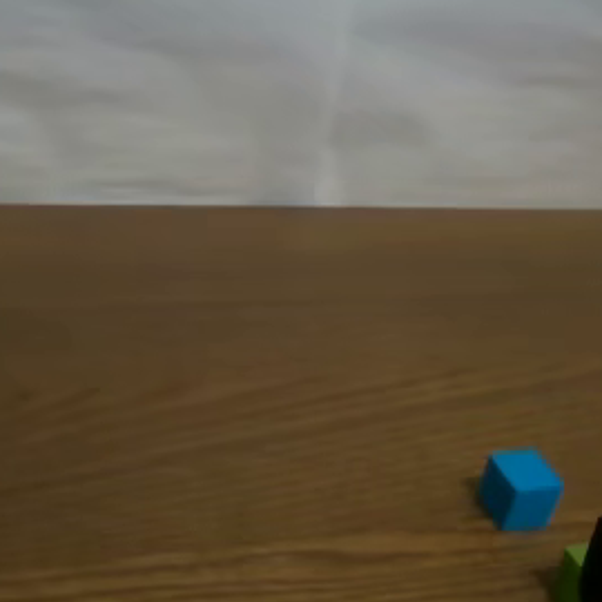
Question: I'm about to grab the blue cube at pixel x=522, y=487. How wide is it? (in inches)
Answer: Close to 1.4 inches.

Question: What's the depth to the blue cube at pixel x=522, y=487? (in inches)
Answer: Approximately 13.4 inches.

